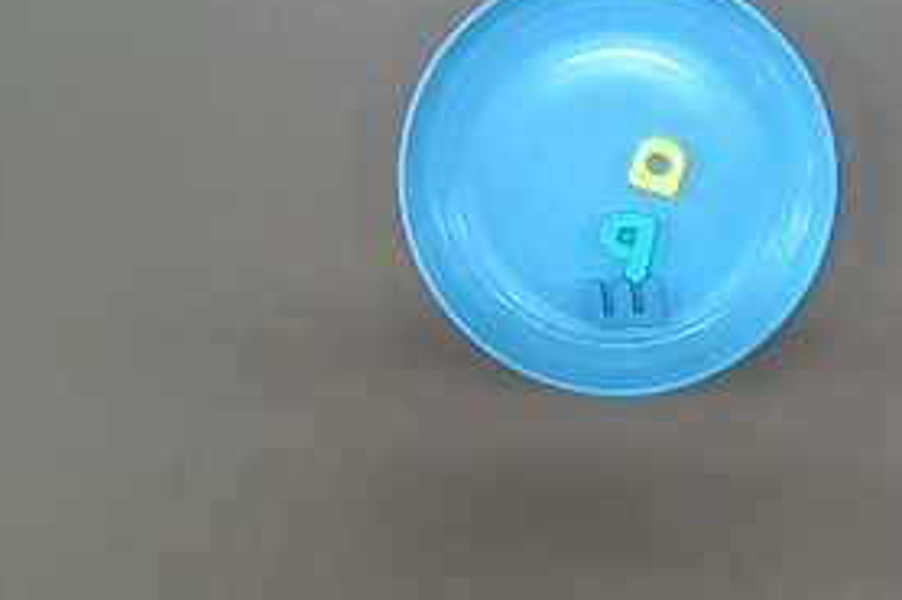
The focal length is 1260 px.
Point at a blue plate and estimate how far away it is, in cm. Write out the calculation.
Pixel: (614, 173)
Endpoints: (400, 178), (835, 178)
Size in pixels = 835 - 400 = 435 px
Physical size ≈ 19.6 cm
Depth = focal length × physical size / size in pixels = 1260 × 19.6 / 435 = 56.8 cm
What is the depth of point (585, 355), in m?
0.585
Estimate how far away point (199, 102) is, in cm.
58.7
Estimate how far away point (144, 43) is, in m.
0.583
